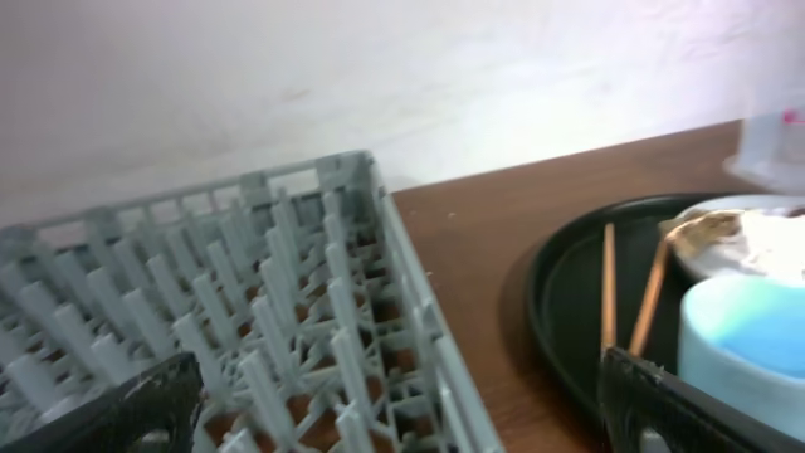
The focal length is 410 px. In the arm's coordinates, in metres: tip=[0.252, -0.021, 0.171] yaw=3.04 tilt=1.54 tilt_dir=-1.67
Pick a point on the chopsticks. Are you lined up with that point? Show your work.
Chopsticks: pixel (608, 283)
Going straight down, the gripper lands: below the image
Offset right in the image ≈ 0.163 m
Offset up in the image ≈ 0.234 m
Image right, in the arm's axes = (cos(yaw), sin(yaw)) = (cos(3.04), sin(3.04)) = (-0.995, 0.101)
Image up, in the arm's axes = (-sin(yaw), cos(yaw)) = (-0.101, -0.995)
Move = offset right * image right + offset up * image up = 0.163 * (-0.995, 0.101) + 0.234 * (-0.101, -0.995) = (-0.186, -0.216) m
Goal = tip + move = (0.252, -0.021) + (-0.186, -0.216) = (0.066, -0.237) m
Distance to move = sqrt((-0.186)^2 + (-0.216)^2) = 0.285 m
Lined up (within 0.02 m)? 0.285 >= 0.02, so no
